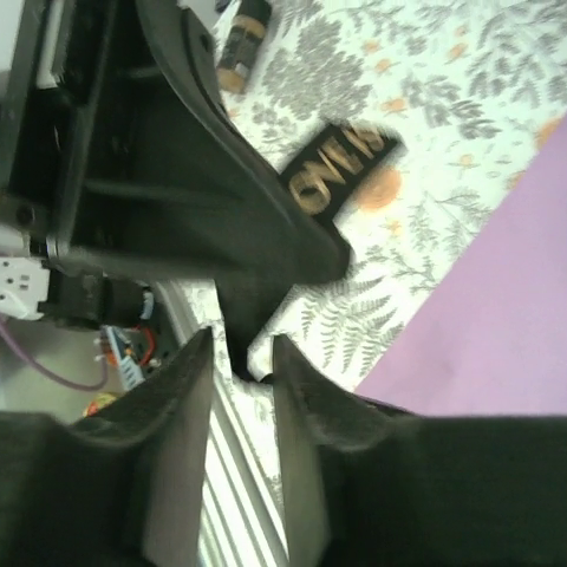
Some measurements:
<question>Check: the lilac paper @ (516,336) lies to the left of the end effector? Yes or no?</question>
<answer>no</answer>
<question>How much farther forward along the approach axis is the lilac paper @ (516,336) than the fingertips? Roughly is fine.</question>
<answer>0.08 meters</answer>
